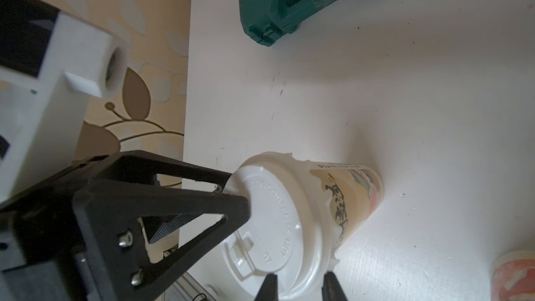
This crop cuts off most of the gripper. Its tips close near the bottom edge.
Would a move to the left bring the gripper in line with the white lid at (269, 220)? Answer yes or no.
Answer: yes
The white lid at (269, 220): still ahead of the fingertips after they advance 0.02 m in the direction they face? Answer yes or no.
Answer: yes
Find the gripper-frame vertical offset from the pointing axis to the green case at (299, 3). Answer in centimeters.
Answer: up 14 cm
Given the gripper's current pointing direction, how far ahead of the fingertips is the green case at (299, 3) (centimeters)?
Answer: 28 cm
